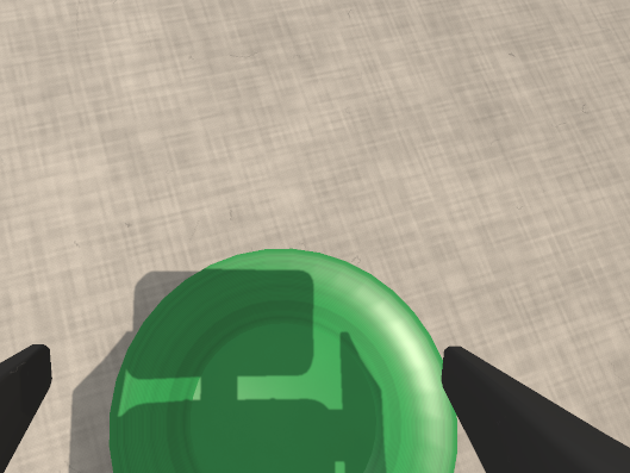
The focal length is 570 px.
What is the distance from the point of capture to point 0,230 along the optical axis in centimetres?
27.4

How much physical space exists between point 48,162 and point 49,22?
0.087 m

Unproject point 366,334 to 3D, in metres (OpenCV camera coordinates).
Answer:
(0.025, 0.049, 0.288)

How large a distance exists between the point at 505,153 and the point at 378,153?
7.9 centimetres

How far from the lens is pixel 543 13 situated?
392mm

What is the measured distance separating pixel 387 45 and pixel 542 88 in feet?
0.335

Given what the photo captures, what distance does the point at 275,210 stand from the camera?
0.309 metres

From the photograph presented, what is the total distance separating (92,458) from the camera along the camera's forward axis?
0.829 ft

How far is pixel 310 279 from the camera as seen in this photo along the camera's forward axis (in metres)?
0.286

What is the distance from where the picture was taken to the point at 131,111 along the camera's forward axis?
309 mm

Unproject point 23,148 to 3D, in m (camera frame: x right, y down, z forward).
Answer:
(-0.154, -0.046, 0.289)

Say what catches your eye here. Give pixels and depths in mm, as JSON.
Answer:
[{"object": "plate", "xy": [282, 402], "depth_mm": 275}]

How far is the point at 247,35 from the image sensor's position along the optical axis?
0.339 metres

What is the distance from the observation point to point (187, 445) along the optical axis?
0.848 ft
